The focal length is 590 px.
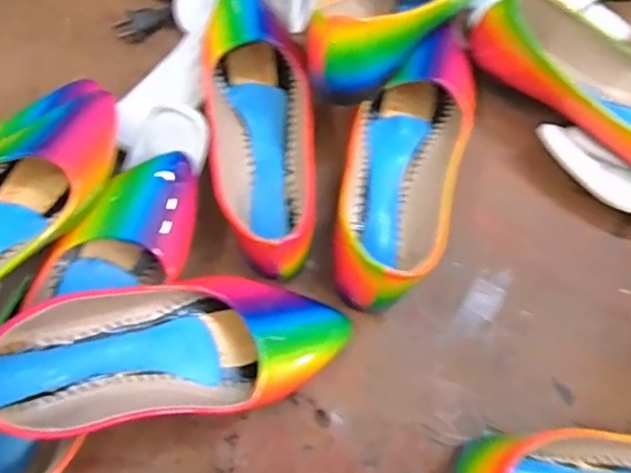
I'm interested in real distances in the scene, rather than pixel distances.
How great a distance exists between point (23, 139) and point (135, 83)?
5.08 inches

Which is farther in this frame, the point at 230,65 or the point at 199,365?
the point at 230,65

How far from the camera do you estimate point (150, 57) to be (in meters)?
0.50

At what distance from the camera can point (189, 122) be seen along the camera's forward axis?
1.415 feet

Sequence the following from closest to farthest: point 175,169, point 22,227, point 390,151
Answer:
point 22,227 → point 175,169 → point 390,151

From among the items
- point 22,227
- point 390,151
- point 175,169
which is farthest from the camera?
point 390,151

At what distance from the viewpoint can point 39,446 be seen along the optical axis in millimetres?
391

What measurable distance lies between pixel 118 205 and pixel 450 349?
257mm

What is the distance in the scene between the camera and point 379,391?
42.4cm

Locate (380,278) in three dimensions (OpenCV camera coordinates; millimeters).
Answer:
(40, 27, 383)

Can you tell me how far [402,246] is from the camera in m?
0.45

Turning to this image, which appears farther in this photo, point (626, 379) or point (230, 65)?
point (230, 65)

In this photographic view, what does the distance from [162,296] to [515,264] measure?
10.26 inches

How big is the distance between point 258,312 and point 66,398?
5.21 inches

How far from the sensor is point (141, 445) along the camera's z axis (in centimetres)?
40.2

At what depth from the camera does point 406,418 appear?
16.52 inches

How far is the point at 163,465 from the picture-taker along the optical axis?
0.40m

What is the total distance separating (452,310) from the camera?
44.6 cm

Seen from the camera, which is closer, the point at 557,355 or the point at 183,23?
the point at 557,355

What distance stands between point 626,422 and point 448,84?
0.27 metres

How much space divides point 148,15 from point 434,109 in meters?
0.26

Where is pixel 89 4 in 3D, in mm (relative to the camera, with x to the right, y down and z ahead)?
(-208, -213, 520)

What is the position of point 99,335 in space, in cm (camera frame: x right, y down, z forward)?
(-14.0, 6.4, 37.2)
